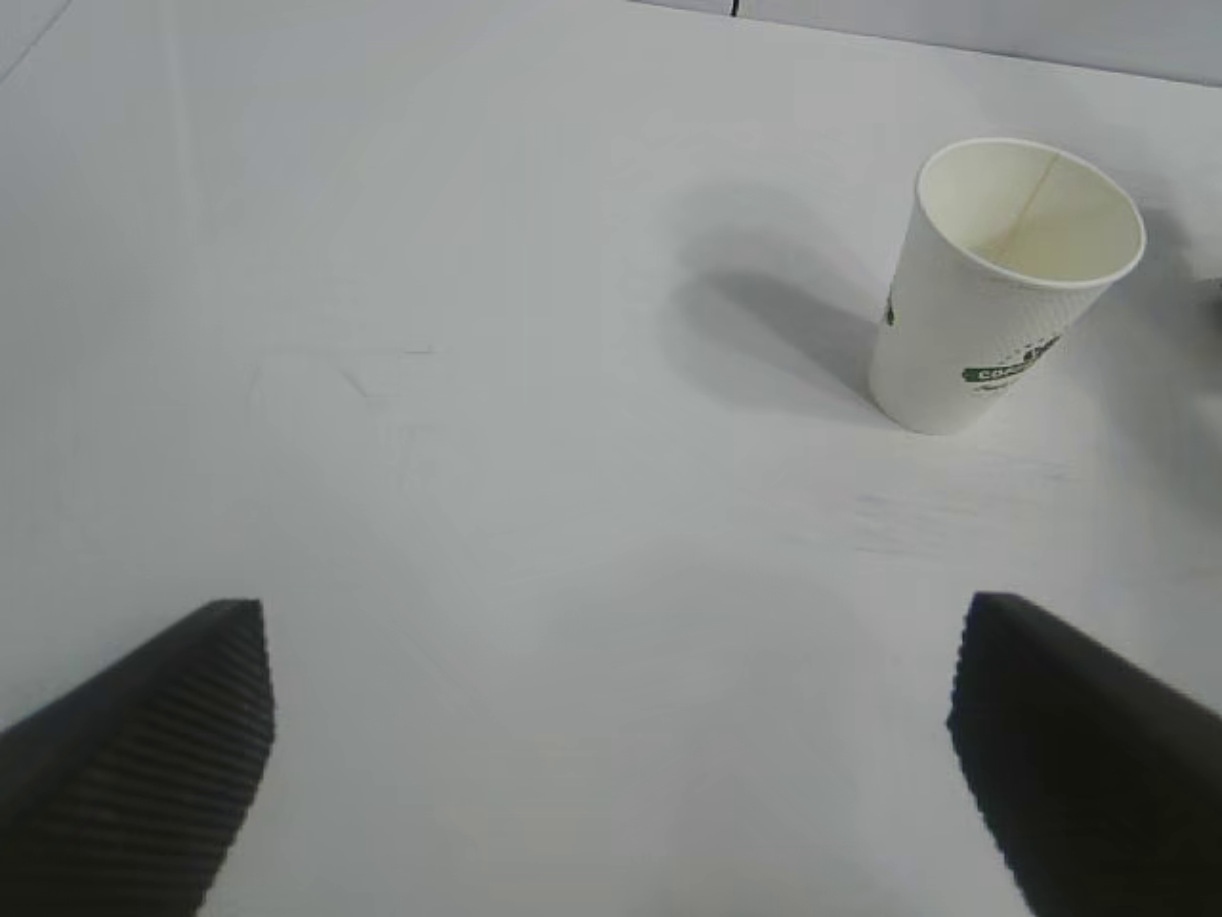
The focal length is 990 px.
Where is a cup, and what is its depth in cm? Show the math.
Location: (1020, 230)
Endpoints: (869, 371), (1086, 161)
Apparent span = √((1086 - 869)² + (371 - 161)²) = 302 px
Real span ≈ 12.9 cm
Depth = focal length · real span / apparent span = 990 · 12.9 / 302 = 42.3 cm
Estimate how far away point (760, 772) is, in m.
0.368
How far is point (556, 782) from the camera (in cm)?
35.9
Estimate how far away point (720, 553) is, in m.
0.425
